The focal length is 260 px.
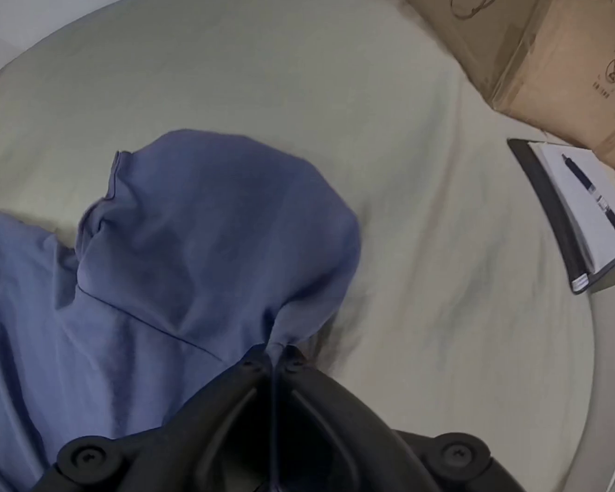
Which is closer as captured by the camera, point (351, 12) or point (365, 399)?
point (365, 399)

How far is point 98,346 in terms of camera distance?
115mm

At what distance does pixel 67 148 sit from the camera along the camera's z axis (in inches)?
7.02

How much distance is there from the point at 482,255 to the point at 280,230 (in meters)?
0.14

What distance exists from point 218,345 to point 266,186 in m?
0.10

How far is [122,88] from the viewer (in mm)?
210

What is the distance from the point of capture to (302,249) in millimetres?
140

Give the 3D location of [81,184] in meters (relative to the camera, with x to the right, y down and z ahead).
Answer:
(-0.190, -0.053, 0.164)

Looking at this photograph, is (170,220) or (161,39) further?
(161,39)

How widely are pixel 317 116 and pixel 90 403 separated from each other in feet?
0.87

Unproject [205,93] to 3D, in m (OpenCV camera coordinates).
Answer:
(-0.091, -0.142, 0.204)

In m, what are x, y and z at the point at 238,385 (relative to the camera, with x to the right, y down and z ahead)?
(-0.021, 0.046, 0.076)

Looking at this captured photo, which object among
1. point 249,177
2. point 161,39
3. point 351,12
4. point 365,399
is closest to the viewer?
point 365,399

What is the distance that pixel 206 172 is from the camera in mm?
146

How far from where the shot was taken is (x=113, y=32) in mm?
282

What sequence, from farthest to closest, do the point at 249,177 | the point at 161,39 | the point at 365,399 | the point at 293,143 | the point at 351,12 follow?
1. the point at 351,12
2. the point at 161,39
3. the point at 293,143
4. the point at 249,177
5. the point at 365,399

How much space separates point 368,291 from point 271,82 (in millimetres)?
198

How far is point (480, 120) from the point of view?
21.8cm

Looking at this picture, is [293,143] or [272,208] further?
[293,143]

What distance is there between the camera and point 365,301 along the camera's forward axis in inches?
5.82

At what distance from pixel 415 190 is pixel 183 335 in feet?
0.58

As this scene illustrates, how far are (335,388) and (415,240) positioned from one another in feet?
0.38

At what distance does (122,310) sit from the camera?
0.13 m
